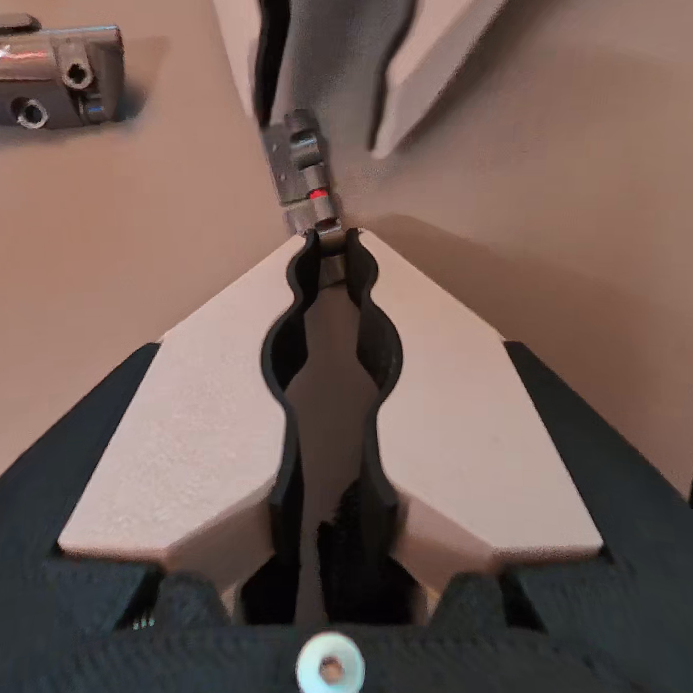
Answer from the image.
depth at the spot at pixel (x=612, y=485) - 7cm
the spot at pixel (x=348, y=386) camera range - 15cm
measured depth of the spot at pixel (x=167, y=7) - 15cm
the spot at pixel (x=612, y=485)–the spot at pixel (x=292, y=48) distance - 14cm
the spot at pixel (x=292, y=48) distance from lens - 15cm
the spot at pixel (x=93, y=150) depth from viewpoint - 15cm
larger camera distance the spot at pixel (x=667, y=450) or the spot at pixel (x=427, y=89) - the spot at pixel (x=667, y=450)
